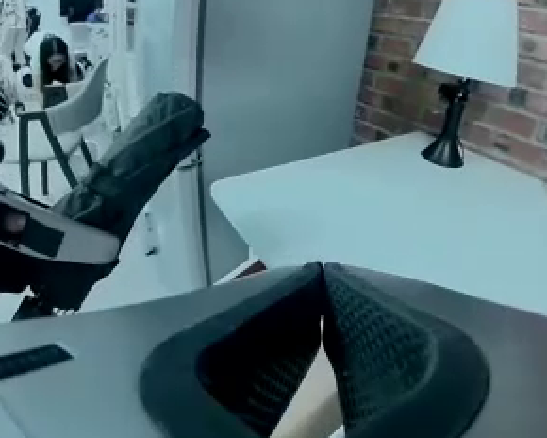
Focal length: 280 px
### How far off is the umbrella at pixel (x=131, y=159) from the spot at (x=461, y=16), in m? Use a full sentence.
The distance from the spot at (x=461, y=16) to the umbrella at pixel (x=131, y=159) is 0.535 m.

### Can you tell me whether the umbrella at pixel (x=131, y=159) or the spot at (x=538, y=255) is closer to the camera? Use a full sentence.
In this photo, of the umbrella at pixel (x=131, y=159) and the spot at (x=538, y=255), the one closer to the camera is the umbrella at pixel (x=131, y=159).

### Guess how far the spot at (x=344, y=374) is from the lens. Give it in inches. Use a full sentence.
The camera sees the spot at (x=344, y=374) at a depth of 4.1 in.

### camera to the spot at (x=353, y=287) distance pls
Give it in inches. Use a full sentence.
The range from the camera to the spot at (x=353, y=287) is 3.9 in.

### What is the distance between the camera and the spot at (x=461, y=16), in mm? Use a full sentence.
Looking through the camera, the spot at (x=461, y=16) is about 333 mm away.

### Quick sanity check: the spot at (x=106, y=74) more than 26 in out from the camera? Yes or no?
yes

